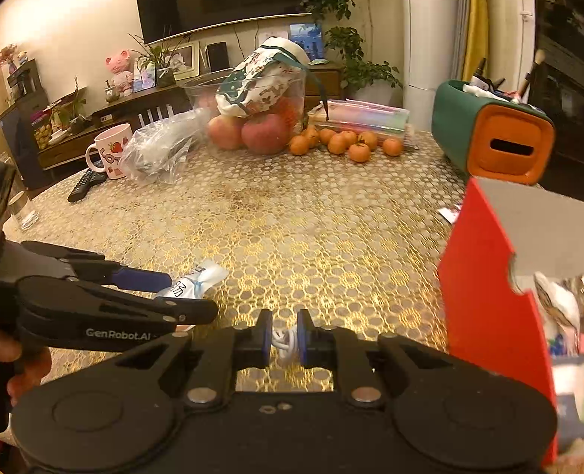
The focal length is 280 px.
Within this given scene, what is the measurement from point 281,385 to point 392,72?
1.740 metres

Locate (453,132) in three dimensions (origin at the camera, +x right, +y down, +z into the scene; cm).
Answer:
(24.6, -16.2, 35.2)

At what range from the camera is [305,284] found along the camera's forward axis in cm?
25.9

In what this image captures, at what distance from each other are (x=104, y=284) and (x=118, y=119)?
1923 millimetres

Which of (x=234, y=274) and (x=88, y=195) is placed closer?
(x=234, y=274)

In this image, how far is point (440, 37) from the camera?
1.030 m

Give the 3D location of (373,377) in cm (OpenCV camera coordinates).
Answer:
(2.1, 3.5, 6.2)

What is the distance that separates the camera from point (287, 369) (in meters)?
0.196

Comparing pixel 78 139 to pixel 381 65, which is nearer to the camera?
pixel 381 65

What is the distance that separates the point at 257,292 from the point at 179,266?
0.099 metres

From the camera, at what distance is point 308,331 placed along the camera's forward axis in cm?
10.0

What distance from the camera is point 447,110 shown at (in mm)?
359

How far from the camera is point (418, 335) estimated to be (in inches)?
8.18

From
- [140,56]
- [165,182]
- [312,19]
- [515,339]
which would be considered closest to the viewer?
[515,339]

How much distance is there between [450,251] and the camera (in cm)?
22.5

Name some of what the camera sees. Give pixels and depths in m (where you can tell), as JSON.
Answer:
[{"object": "red open-top box", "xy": [486, 294], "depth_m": 0.148}, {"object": "bundled white cable", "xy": [286, 340]}]

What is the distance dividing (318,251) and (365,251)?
5.0cm

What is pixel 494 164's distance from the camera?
333 mm
